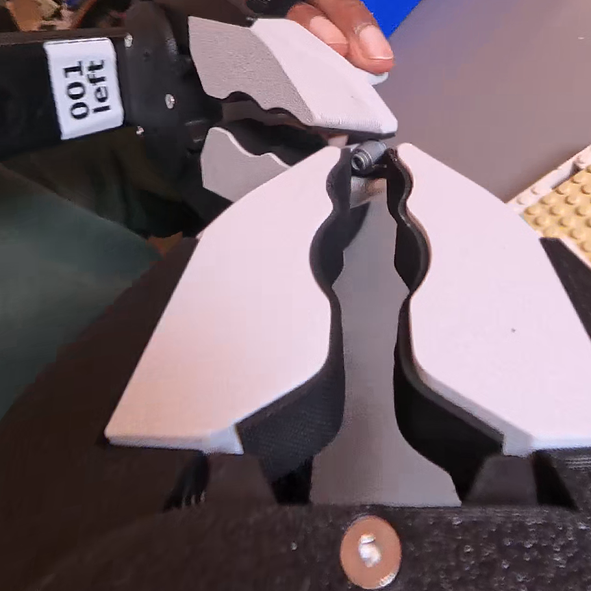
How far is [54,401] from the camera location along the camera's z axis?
0.077 meters

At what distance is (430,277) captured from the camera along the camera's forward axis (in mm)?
85

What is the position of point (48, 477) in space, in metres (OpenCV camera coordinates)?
(-0.027, 0.019, 0.070)

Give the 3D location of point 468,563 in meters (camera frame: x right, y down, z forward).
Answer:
(0.017, 0.024, 0.053)

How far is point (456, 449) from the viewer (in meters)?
0.074

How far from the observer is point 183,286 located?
0.090m

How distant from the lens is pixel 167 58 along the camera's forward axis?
191 mm

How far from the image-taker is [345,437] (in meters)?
0.263

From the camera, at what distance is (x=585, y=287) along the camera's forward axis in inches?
3.16

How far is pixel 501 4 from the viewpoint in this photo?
33.7 centimetres

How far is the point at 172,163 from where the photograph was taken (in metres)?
0.221
